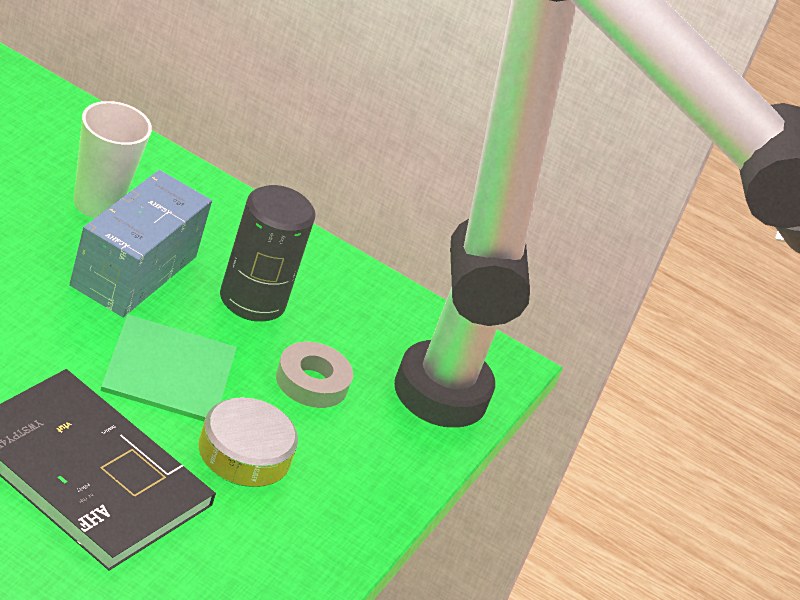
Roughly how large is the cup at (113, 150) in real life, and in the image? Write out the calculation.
Actual size ≈ 10.2 cm
Edge pixels: (107, 208), (119, 103)
Size in pixels = sqrt((119 - 107)^2 + (208 - 103)^2) = 106 px
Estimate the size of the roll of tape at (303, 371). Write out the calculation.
Actual size ≈ 6.9 cm
Edge pixels: (279, 362), (348, 387)
Size in pixels = sqrt((348 - 279)^2 + (387 - 362)^2) = 73 px
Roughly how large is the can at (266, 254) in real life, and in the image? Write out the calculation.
Actual size ≈ 13.4 cm
Edge pixels: (247, 319), (287, 187)
Size in pixels = sqrt((287 - 247)^2 + (319 - 187)^2) = 138 px
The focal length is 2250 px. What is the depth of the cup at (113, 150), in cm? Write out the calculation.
Depth = focal length * actual size / size in pixels = 2250 * 10.2 / 106 = 216.5 cm
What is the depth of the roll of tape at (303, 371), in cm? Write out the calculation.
Depth = focal length * actual size / size in pixels = 2250 * 6.9 / 73 = 212.7 cm
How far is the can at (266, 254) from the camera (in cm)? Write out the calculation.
Depth = focal length * actual size / size in pixels = 2250 * 13.4 / 138 = 218.5 cm
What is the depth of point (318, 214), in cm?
255.3
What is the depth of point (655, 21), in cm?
179.9
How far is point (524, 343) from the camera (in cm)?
249.9
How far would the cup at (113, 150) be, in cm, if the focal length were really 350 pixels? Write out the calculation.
Depth = focal length * actual size / size in pixels = 350 * 10.2 / 106 = 33.7 cm
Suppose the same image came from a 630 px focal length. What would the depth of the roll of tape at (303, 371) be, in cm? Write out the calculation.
Depth = focal length * actual size / size in pixels = 630 * 6.9 / 73 = 59.5 cm
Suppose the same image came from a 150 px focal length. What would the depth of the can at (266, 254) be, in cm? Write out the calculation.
Depth = focal length * actual size / size in pixels = 150 * 13.4 / 138 = 14.6 cm
